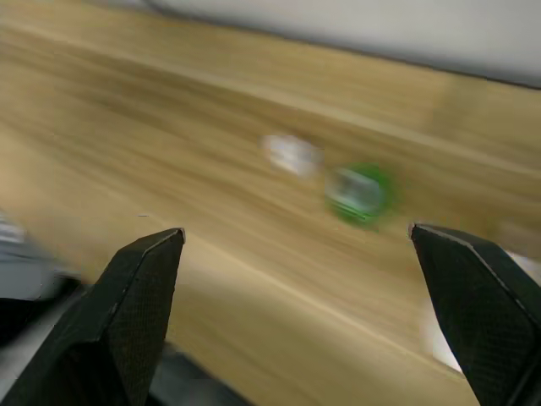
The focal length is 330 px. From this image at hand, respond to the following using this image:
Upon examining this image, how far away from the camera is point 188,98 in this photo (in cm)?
33.4

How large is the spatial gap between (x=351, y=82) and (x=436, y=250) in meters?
0.212

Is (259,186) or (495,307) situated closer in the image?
(495,307)

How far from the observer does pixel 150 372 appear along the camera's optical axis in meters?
0.074

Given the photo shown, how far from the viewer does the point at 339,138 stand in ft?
0.871

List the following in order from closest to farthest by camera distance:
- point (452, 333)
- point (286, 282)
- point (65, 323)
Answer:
point (65, 323) < point (452, 333) < point (286, 282)

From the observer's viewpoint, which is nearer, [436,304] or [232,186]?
[436,304]

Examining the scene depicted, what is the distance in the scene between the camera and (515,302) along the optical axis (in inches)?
2.39

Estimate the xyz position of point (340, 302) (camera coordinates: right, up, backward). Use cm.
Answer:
(5.2, -7.5, -24.3)

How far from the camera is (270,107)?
0.295 meters

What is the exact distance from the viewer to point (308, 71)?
285 millimetres

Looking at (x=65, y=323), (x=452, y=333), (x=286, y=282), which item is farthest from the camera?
(x=286, y=282)

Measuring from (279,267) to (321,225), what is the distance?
0.160 feet

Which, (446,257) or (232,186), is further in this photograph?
(232,186)

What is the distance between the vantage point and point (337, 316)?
0.242 m

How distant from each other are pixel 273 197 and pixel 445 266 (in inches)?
8.00

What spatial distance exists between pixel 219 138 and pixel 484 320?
0.902 ft

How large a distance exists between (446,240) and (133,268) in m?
0.075

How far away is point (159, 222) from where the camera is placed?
327mm

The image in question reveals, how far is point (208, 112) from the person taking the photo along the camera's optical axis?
1.056ft

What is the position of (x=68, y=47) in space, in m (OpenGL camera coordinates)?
(-0.260, 0.198, -0.422)

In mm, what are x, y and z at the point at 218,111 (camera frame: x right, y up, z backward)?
(-49, 86, -318)
